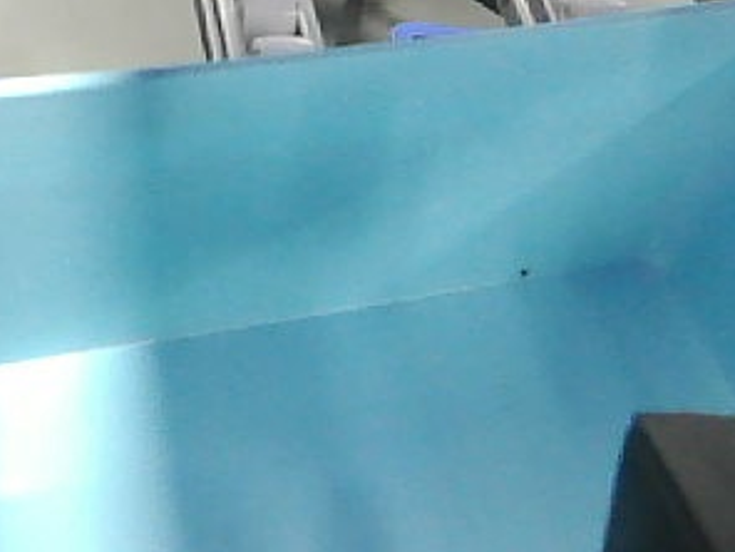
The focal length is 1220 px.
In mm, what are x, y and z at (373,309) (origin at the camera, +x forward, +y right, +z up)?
(396, 2, -11)

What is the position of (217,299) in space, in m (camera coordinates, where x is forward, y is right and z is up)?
(0.362, -0.044, -0.007)

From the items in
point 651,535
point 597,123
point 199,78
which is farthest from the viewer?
point 597,123

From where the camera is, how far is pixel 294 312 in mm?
381

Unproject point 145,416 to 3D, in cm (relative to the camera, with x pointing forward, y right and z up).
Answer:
(35.8, -6.5, -4.1)

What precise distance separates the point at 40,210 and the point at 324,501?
118mm

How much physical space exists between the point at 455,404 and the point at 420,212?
2.42 inches

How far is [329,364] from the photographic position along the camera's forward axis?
1.250ft

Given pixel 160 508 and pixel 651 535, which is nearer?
pixel 651 535

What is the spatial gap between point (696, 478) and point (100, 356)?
0.927ft

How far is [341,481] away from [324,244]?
0.069 m

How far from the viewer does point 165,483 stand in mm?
347

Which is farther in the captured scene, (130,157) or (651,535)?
(130,157)

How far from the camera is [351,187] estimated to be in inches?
13.43

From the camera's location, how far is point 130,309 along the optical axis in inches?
13.91

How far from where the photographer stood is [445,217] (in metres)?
0.371

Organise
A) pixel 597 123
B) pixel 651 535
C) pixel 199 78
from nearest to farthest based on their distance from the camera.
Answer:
pixel 651 535, pixel 199 78, pixel 597 123

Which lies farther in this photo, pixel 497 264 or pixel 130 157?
pixel 497 264

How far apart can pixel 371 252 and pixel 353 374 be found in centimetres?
3.9

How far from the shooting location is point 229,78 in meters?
0.291

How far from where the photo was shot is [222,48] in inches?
19.60

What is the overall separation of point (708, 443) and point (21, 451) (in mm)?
270

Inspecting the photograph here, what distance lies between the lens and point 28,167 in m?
0.290
